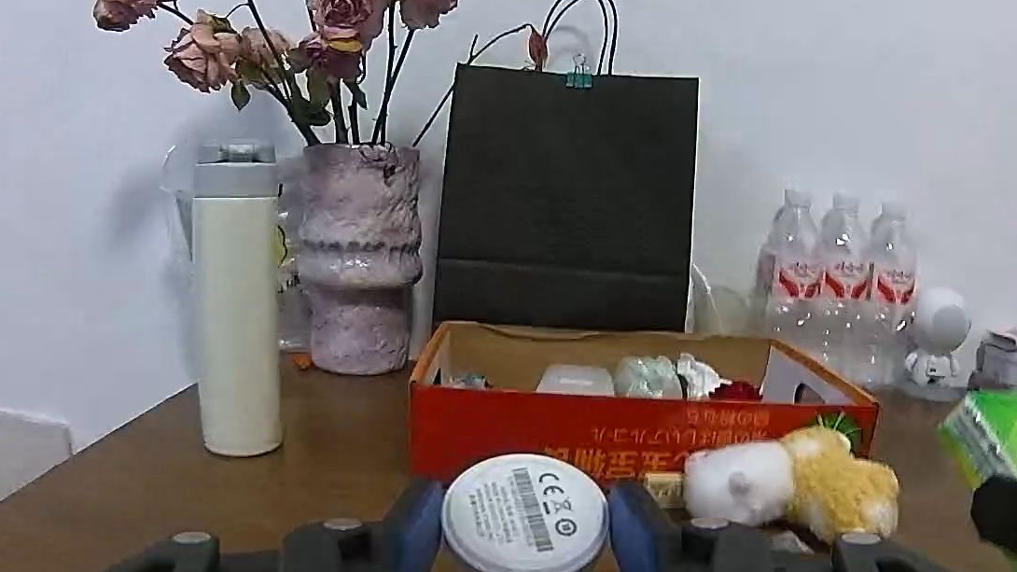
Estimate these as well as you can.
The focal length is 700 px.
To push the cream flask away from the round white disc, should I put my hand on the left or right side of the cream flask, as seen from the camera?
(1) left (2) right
(2) right
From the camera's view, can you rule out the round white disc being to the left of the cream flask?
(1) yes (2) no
(1) yes
